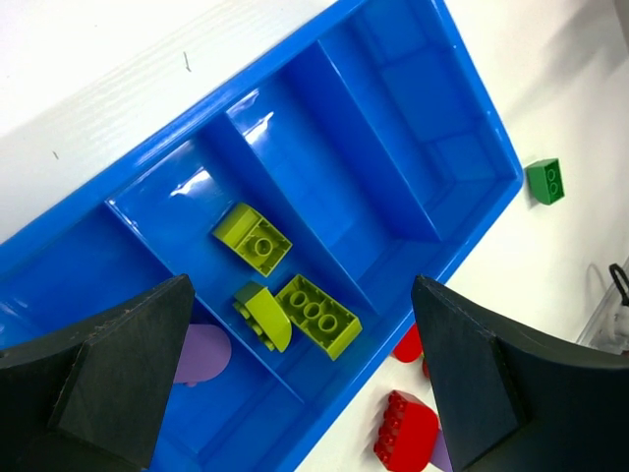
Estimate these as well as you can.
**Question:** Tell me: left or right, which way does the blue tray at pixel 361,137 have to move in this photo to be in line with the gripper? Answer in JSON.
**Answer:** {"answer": "left"}

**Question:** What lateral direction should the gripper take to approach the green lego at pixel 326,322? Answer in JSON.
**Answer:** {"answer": "right"}

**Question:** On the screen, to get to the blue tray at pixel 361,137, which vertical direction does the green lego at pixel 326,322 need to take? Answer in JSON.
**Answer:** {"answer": "up"}

